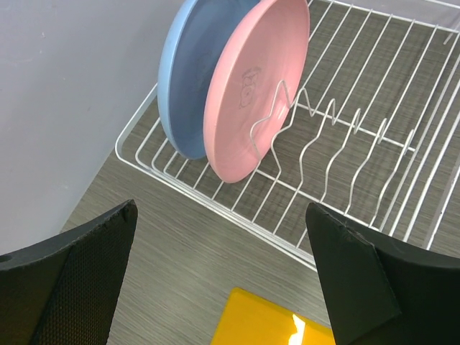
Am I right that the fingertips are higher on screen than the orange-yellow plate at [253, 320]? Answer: yes
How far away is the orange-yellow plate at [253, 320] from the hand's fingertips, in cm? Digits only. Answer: 23.6
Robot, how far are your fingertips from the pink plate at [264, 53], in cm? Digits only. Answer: 20.2
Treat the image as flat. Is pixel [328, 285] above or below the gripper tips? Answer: below
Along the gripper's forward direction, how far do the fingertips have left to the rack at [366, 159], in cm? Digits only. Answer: 16.3
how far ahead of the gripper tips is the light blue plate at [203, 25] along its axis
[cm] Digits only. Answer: 21.0
